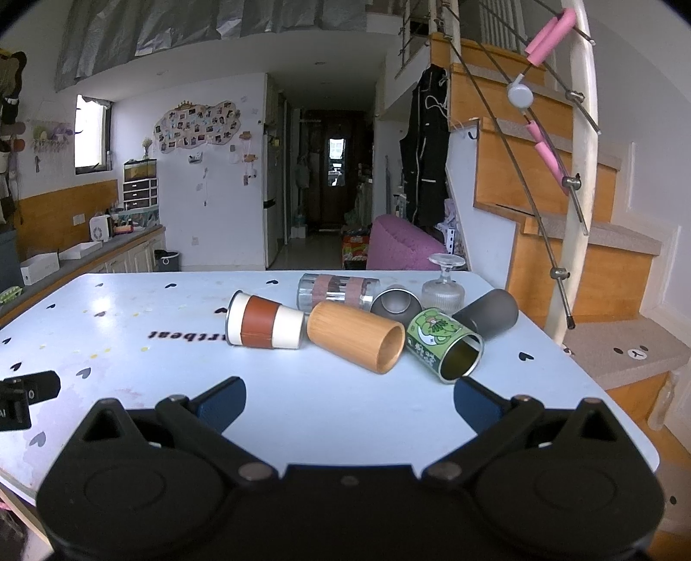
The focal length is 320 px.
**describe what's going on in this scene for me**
a black gripper is facing a white surface where a group of cups and containers has been placed, most of them lying on their sides. behind it is a home interior with a hallway and a photo display on the wall. wooden stairs with a railing go up on the right.

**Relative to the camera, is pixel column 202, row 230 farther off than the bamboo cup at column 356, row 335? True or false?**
True

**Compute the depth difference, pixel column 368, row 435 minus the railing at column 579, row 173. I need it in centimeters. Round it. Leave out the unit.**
-12

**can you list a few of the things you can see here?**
cups, a white table, stairs, a gripper

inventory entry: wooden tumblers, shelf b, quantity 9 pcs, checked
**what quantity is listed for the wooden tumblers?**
9 pcs

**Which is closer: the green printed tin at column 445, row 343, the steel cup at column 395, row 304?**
green printed tin

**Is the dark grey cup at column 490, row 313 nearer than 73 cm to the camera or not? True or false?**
True

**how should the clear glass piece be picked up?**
gently, with a light grip

